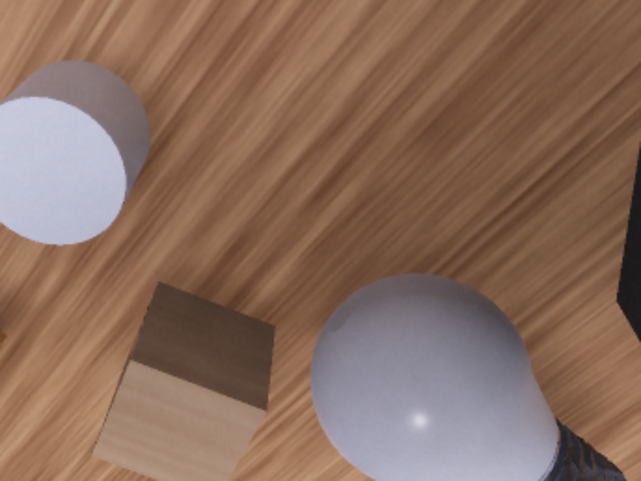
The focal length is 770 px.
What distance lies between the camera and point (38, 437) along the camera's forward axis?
0.710 ft

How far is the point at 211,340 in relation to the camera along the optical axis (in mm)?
179

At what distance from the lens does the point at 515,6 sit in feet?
0.517

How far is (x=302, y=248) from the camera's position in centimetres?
18.5

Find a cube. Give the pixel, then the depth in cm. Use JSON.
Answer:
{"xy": [189, 392], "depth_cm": 16.5}

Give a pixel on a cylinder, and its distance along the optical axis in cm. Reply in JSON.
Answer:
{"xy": [60, 151], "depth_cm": 14.5}

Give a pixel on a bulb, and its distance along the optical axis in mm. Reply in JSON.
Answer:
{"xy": [459, 412], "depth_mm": 151}

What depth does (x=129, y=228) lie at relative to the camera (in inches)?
7.16
